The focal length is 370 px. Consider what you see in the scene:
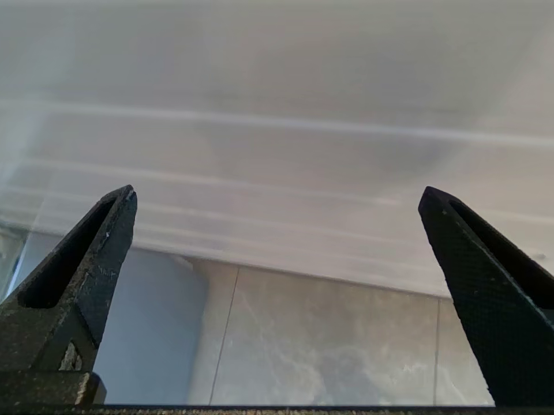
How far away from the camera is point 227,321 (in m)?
1.212

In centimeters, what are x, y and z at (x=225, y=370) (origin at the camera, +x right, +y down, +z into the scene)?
(-16.3, 50.5, 115.1)

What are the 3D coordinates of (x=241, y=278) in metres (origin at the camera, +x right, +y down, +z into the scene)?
(-0.124, 0.238, 1.263)

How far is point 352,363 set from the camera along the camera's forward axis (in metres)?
1.129

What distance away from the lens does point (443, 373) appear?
108.0 cm

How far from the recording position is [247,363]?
3.789ft

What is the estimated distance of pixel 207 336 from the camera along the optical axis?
1196 mm

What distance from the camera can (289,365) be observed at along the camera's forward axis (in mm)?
1143

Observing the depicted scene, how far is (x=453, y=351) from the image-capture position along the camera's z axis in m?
1.094

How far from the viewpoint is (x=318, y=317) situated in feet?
3.912

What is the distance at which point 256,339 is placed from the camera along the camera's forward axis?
1.182 m
